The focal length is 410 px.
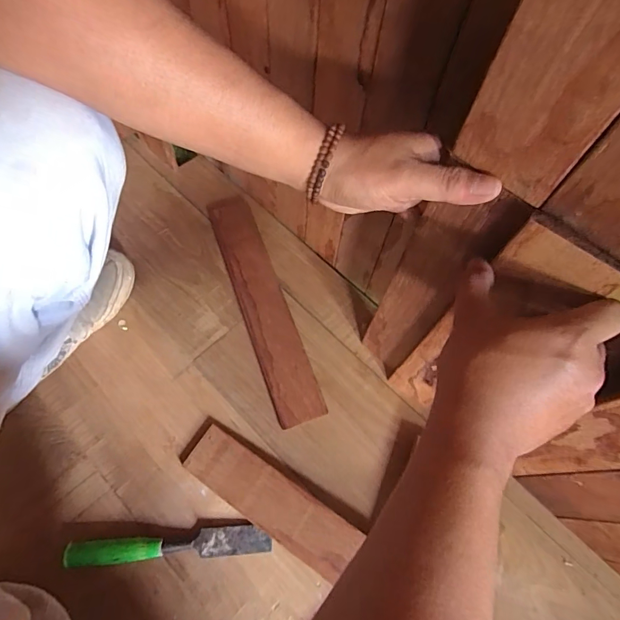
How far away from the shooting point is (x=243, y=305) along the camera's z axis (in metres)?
0.618

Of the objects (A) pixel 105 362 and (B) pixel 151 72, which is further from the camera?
(A) pixel 105 362

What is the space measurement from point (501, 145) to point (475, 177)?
24 mm

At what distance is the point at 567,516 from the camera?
509 mm

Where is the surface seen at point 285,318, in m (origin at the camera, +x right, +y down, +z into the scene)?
(-0.037, 0.013, 0.608)

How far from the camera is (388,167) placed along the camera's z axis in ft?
0.884

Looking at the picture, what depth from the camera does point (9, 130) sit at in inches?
9.09

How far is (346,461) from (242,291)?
0.952ft

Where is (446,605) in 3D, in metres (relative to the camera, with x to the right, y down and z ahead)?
(0.058, 0.126, 0.171)

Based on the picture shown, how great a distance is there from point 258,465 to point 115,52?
1.450 feet

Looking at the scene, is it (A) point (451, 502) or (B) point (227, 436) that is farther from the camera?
(B) point (227, 436)

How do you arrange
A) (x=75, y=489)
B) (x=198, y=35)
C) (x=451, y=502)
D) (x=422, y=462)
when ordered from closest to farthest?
(x=451, y=502) < (x=422, y=462) < (x=198, y=35) < (x=75, y=489)

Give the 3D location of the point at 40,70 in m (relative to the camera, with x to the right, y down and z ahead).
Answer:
(-0.155, -0.137, 0.234)

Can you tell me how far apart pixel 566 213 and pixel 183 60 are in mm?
244

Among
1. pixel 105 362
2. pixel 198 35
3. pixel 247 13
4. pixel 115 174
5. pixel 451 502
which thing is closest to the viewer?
pixel 451 502

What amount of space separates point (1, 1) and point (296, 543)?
0.520m

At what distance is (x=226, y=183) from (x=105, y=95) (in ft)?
1.549

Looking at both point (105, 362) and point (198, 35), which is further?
point (105, 362)

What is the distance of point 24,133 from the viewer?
23.5 centimetres

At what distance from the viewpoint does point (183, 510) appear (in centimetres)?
49.6

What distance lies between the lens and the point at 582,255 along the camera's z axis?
24.4cm

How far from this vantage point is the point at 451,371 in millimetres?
251

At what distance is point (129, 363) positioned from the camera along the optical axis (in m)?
0.574
